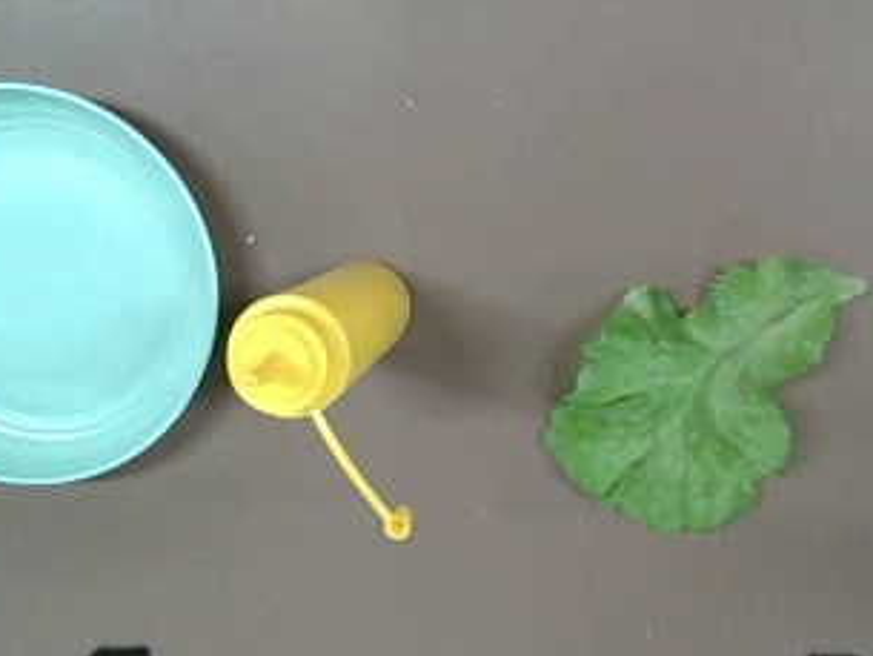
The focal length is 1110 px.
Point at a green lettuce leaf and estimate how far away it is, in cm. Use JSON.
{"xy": [674, 431], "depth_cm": 54.9}
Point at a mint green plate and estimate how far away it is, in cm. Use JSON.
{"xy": [18, 273], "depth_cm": 55.7}
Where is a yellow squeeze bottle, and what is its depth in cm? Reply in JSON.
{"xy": [304, 342], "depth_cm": 40.6}
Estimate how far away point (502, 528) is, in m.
0.572
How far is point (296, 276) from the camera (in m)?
0.557
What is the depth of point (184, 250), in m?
0.546
